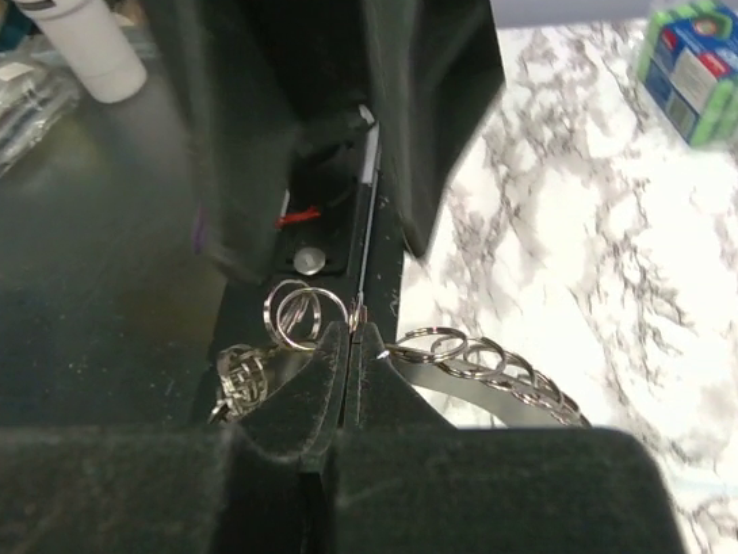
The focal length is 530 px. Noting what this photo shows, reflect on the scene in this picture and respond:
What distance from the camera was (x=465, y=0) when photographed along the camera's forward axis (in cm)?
14.8

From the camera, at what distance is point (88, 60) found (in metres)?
0.629

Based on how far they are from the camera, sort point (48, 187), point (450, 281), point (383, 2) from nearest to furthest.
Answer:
point (383, 2), point (450, 281), point (48, 187)

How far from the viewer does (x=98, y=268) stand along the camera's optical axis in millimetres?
537

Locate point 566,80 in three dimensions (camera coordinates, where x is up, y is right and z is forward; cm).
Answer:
(21.3, 21.5, 56.6)

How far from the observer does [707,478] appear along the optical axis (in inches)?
13.70

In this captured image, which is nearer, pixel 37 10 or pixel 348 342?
pixel 348 342

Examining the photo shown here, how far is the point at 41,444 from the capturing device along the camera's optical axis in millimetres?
34

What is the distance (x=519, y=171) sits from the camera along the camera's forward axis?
1.678 ft

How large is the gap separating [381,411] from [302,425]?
0.013 m

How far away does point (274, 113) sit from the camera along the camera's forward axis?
0.163 m

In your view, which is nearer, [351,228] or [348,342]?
[348,342]

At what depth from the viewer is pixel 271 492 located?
0.152 feet

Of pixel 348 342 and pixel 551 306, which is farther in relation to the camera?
pixel 551 306

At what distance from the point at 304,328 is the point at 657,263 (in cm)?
30.1

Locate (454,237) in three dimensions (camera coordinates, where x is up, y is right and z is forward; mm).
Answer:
(36, 78, 484)

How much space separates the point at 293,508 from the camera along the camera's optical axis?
5.1cm

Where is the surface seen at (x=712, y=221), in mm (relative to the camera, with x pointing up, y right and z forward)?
(48, 295, 446)

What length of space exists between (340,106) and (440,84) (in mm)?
46

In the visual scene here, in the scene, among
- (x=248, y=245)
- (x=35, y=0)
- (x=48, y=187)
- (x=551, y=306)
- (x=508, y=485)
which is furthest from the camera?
(x=48, y=187)

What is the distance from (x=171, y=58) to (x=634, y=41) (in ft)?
1.987

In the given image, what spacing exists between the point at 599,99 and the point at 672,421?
0.336 meters

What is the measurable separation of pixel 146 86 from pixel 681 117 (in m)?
0.628
